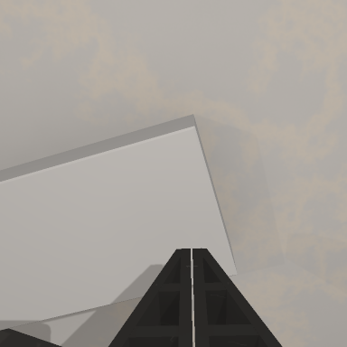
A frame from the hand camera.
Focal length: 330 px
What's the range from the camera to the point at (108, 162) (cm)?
It's about 12.8 centimeters away.
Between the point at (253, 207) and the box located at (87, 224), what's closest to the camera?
The box located at (87, 224) is nearer the lens.
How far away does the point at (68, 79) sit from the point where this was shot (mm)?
Approximately 142 millimeters.
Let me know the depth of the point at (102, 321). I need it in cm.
Roughly 19.0 centimeters from the viewpoint.
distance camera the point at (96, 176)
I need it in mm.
I'd say 131 millimeters.
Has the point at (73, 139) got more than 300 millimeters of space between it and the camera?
no
